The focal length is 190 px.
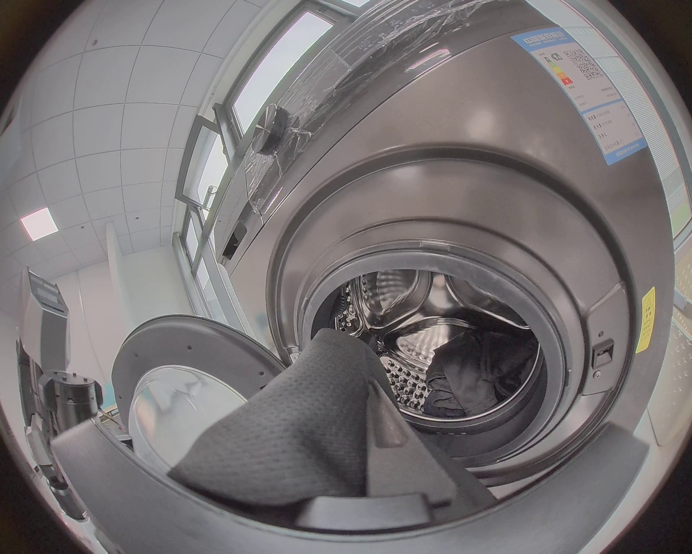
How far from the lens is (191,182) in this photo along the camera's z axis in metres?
1.82

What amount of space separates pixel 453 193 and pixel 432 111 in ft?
0.19

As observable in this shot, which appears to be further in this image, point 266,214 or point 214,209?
point 214,209

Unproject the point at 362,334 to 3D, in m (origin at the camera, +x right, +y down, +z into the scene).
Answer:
(0.047, 0.172, 0.541)

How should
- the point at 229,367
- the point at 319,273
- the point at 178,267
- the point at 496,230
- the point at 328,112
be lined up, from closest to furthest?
the point at 496,230 < the point at 328,112 < the point at 319,273 < the point at 229,367 < the point at 178,267

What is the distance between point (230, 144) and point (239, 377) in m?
1.88

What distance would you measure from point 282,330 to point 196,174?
267.8 cm

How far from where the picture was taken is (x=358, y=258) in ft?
0.54

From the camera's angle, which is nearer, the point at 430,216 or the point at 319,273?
the point at 430,216

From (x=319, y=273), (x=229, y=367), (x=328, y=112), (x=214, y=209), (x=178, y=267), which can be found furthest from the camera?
(x=178, y=267)

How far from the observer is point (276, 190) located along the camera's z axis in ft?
0.61

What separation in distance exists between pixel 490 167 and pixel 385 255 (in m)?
0.10

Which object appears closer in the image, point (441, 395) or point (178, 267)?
point (441, 395)

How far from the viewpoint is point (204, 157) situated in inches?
63.81

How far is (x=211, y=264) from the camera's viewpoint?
7.016ft

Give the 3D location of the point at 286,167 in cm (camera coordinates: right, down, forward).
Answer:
(-6.1, -11.1, 16.9)

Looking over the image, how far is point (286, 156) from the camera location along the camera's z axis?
163 millimetres

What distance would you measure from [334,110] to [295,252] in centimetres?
14.9

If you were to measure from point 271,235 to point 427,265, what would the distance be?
181mm

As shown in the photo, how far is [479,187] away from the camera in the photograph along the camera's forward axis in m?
0.10

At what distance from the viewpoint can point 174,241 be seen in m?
2.58

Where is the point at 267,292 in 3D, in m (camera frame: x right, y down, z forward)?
(-0.118, 0.024, 0.267)

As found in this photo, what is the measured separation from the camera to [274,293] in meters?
0.26
